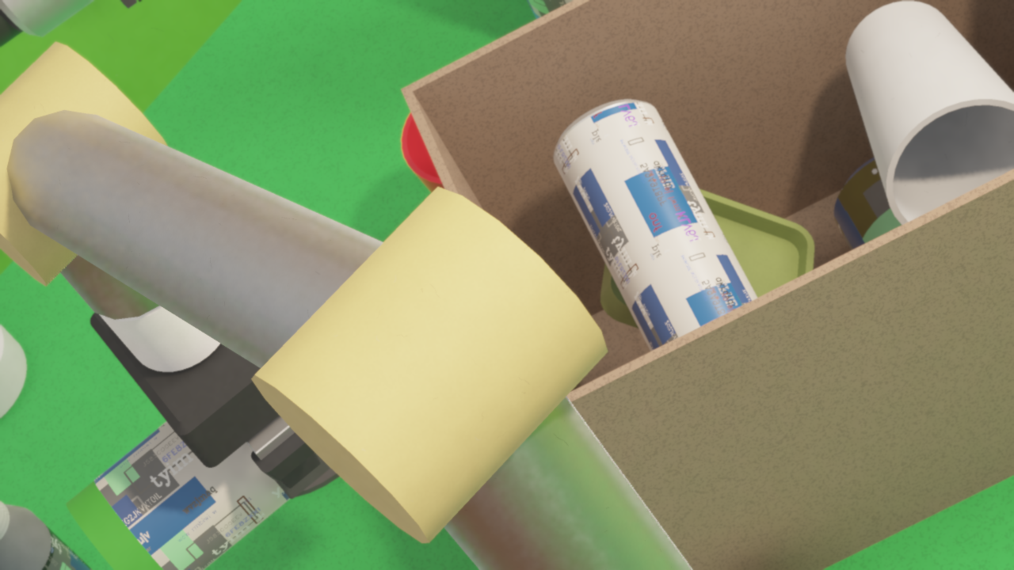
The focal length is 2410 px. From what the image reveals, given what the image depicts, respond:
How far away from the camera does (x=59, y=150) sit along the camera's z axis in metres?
0.795

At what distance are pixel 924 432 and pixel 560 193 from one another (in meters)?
0.222

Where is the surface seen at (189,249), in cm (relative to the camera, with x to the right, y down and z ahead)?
(-8.9, -1.0, 67.6)

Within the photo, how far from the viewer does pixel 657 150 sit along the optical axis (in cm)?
108.4

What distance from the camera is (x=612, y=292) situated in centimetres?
109.5

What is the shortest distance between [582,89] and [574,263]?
0.125m

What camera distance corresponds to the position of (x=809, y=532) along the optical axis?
1.124m

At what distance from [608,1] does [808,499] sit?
24.7cm

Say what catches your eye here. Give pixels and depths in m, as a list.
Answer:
- cup (917, 88): 1.053 m

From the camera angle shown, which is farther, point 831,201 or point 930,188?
point 831,201

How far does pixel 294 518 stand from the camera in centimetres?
127.2

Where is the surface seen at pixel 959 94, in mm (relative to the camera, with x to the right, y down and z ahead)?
(195, -82, 1035)

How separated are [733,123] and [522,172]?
111 mm

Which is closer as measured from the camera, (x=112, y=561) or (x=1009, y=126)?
(x=112, y=561)

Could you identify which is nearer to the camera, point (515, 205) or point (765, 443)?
point (765, 443)

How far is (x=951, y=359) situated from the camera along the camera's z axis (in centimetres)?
105.6

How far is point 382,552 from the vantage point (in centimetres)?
124.2

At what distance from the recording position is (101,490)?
99.1 centimetres
